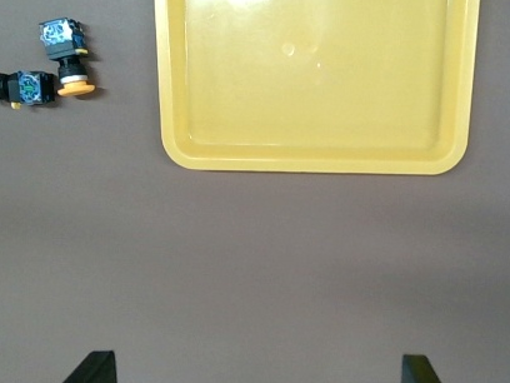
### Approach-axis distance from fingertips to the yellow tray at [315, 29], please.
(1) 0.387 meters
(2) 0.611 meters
(1)

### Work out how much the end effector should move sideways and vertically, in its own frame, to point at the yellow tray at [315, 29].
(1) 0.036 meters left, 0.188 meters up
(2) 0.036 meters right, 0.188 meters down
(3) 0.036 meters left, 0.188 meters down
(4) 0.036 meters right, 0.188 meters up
(4)

